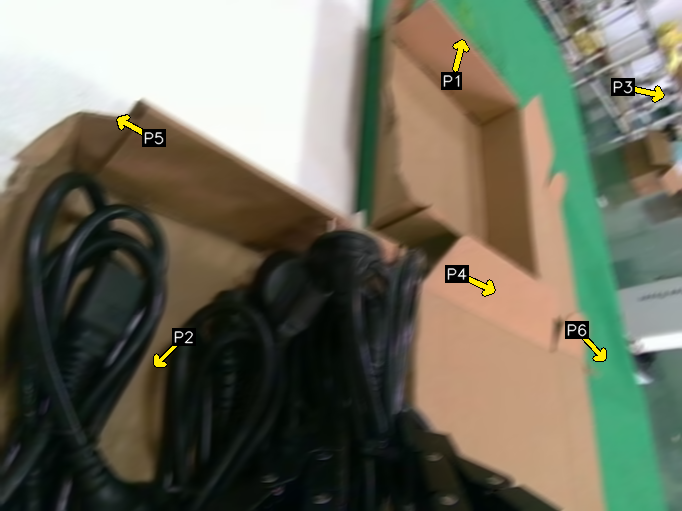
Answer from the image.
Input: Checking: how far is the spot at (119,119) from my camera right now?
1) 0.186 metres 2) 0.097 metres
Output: 1
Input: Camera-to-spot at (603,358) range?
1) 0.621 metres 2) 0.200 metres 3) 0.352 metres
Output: 1
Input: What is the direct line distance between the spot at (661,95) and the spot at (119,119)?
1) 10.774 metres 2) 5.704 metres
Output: 2
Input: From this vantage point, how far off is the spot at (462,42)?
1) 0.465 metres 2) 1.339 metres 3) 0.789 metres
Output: 1
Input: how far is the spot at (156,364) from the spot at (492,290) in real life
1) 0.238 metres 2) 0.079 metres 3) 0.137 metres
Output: 1
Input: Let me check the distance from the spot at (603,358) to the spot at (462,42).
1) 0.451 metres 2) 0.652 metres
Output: 1
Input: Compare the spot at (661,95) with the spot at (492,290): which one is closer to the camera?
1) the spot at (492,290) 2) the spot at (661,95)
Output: 1
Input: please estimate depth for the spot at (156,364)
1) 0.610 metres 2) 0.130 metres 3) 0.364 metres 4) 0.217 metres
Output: 4
